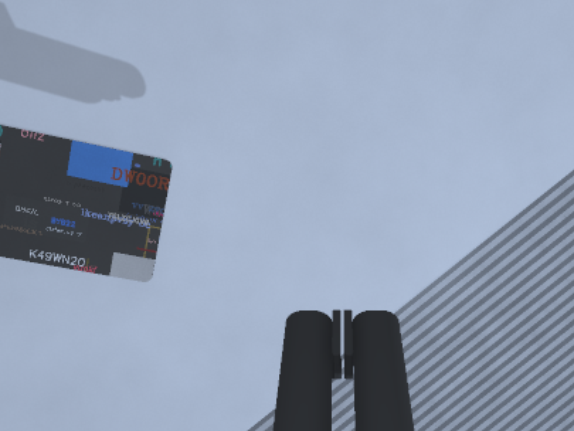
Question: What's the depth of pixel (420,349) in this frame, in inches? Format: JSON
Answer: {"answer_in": 47.9}

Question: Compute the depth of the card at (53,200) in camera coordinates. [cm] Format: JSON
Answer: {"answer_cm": 20.4}

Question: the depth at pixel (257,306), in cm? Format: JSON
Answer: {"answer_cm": 21.4}

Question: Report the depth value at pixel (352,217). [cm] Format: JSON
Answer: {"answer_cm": 20.8}

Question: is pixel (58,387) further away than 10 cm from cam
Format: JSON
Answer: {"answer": true}

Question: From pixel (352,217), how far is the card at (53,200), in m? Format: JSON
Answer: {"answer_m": 0.126}

